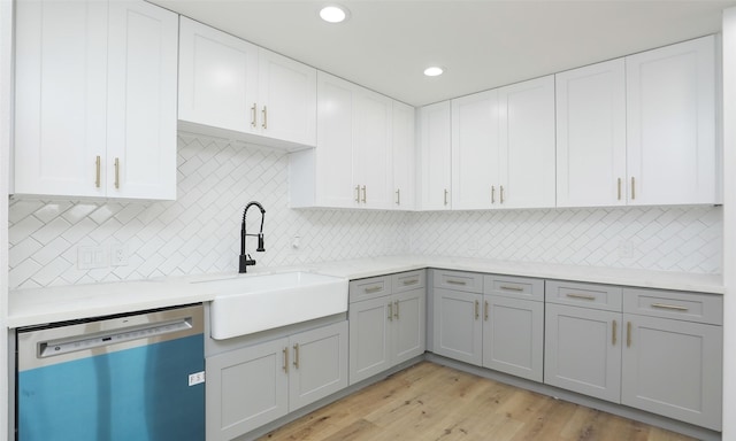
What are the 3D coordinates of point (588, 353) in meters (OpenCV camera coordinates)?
(1.48, 0.89, 2.55)

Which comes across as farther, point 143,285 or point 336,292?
point 336,292

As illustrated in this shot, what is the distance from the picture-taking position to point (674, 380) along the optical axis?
7.38 ft

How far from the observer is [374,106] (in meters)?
3.35

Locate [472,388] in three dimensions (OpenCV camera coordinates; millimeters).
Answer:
(784, 1270, 2867)

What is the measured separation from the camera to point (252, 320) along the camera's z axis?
6.56 ft

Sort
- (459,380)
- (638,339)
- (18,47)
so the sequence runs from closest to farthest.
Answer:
(18,47) < (638,339) < (459,380)

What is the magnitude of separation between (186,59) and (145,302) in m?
1.35

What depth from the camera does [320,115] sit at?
2875 millimetres

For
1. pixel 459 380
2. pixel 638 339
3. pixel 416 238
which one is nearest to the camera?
pixel 638 339

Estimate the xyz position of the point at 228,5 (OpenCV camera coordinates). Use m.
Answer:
(-0.75, -1.15, 2.03)

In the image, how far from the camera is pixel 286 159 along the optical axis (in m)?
3.06

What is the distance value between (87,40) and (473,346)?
314 cm

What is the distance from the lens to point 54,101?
171cm

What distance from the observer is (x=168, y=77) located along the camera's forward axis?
2059 millimetres

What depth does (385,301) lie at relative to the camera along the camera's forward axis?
295 cm

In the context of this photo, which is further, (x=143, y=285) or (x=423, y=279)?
(x=423, y=279)

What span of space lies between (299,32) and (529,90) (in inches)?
73.9

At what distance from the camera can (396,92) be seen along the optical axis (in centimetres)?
338

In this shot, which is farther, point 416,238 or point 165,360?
point 416,238

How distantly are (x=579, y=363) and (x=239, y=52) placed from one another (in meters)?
3.02

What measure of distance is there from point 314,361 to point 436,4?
2191 mm

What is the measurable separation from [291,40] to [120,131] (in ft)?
3.78
